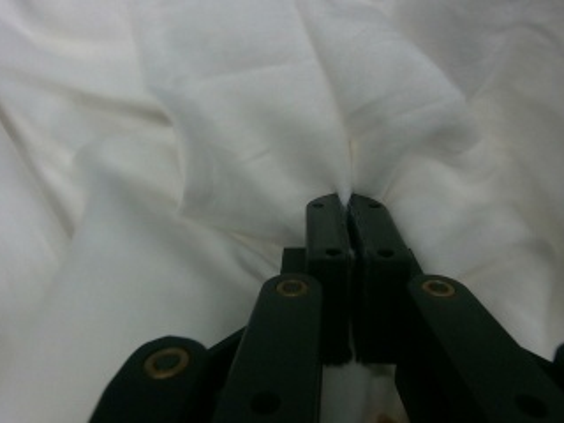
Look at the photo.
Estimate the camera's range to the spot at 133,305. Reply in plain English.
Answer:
As far as I can tell, the spot at 133,305 is 10.6 centimetres from the camera.
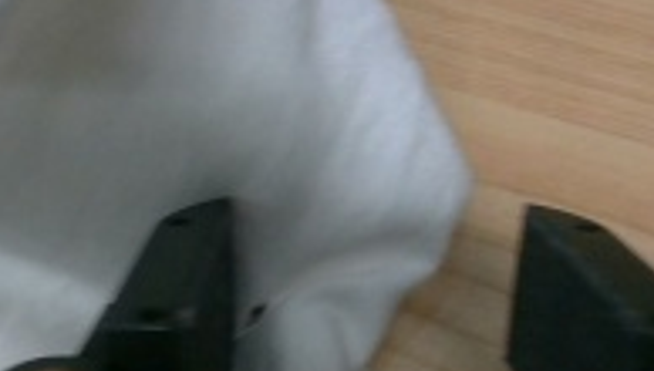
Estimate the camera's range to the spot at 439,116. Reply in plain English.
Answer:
As far as I can tell, the spot at 439,116 is 12.5 centimetres from the camera.
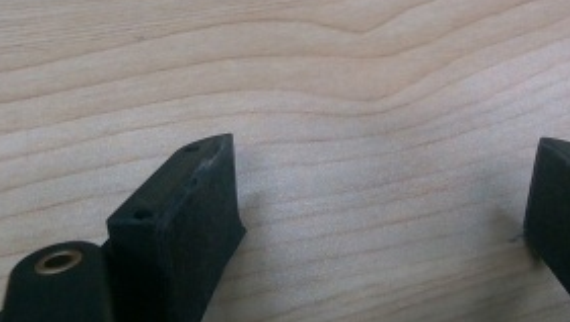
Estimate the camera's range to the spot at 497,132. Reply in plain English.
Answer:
As far as I can tell, the spot at 497,132 is 12.7 centimetres from the camera.
